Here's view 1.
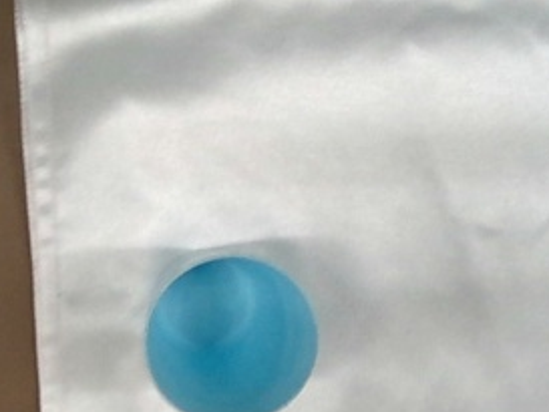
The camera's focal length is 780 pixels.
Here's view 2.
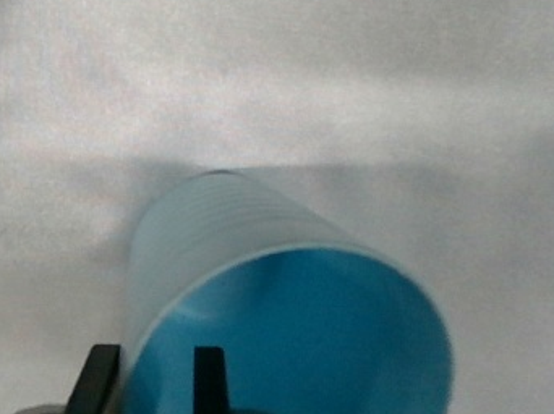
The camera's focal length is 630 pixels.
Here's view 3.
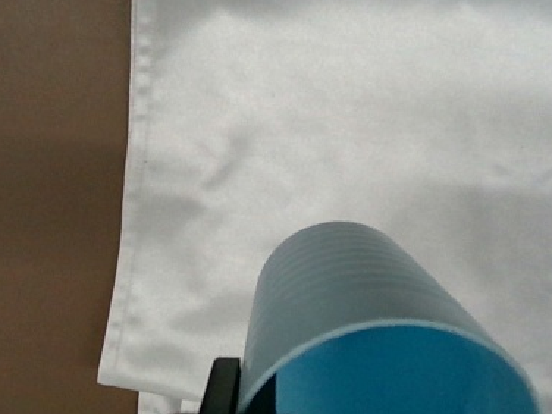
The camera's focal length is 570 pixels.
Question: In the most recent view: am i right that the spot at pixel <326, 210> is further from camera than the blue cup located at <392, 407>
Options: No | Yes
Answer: Yes

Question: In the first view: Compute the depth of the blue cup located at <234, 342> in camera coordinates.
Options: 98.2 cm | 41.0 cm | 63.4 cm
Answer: 41.0 cm

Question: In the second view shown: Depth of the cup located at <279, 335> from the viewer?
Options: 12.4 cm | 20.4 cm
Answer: 20.4 cm

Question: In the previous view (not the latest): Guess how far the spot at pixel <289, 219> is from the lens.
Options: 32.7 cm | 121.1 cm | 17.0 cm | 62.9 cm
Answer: 17.0 cm

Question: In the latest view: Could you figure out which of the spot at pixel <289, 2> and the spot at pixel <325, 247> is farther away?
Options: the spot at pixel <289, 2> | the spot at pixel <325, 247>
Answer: the spot at pixel <289, 2>

